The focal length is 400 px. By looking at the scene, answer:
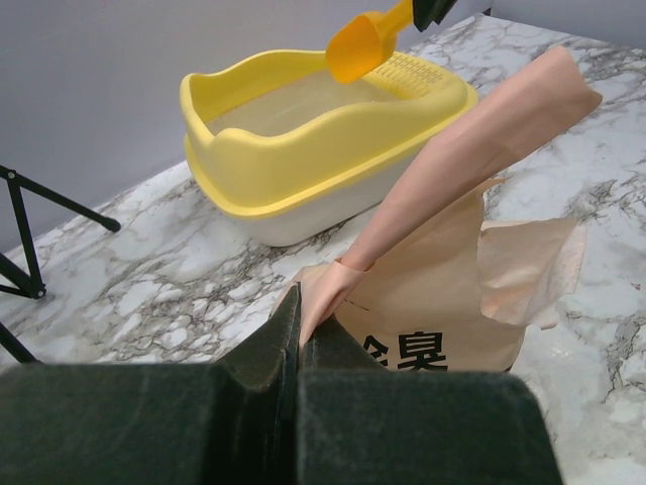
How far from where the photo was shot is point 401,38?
79.6 centimetres

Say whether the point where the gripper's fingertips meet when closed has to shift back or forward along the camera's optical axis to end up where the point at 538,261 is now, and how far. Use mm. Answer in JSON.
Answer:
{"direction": "forward", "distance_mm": 72}

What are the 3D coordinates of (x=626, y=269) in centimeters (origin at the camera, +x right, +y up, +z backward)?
(29.4, -2.1, -38.2)

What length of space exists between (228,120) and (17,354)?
40.0 centimetres

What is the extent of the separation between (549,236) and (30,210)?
2.356 ft

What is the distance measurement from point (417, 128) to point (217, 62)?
0.38 meters

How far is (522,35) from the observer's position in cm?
73.7

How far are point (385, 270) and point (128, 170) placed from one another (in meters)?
0.65

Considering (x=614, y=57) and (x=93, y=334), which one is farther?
(x=614, y=57)

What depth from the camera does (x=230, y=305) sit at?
45.6cm

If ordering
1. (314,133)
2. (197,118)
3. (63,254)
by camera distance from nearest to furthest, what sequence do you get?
(314,133) < (197,118) < (63,254)

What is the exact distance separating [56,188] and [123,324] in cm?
30.4

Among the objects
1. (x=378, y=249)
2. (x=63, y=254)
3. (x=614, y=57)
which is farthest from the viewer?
(x=614, y=57)

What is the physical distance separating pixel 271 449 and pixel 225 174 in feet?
1.26

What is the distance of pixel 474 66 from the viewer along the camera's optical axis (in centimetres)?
70.1

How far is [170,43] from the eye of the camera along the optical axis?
1.944 ft

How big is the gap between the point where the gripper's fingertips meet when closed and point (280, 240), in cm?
33.1

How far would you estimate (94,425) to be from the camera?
0.03 meters

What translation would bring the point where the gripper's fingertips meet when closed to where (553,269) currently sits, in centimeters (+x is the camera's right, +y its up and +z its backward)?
(12.9, 0.7, -6.2)

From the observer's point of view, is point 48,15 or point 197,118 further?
point 48,15

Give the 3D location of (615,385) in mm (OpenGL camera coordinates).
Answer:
(235, -112, -317)

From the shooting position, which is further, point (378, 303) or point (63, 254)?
point (63, 254)

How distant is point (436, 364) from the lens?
18.0 centimetres

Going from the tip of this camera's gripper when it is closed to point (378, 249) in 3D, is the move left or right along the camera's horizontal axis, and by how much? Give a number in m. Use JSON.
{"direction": "right", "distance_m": 0.020}

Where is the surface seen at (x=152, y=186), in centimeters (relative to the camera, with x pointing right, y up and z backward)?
(-29.0, 10.2, -66.1)

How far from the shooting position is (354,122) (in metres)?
0.41

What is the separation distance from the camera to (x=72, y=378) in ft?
0.11
